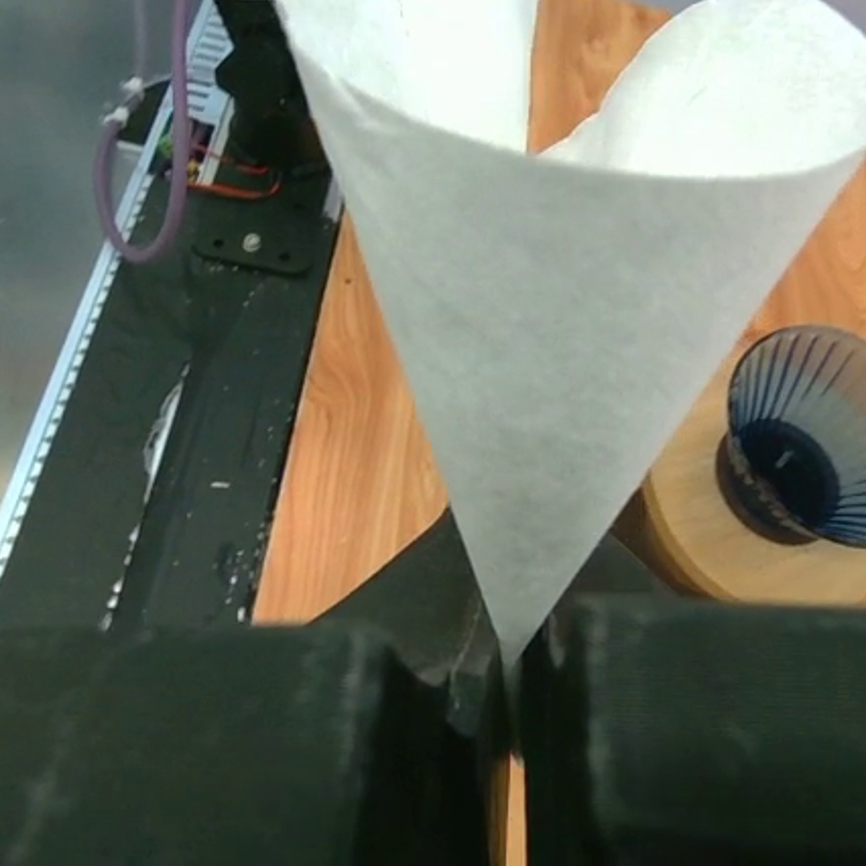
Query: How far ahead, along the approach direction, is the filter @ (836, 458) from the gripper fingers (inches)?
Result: It's 5.5 inches.
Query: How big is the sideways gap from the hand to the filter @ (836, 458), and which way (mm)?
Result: That's 147 millimeters right.
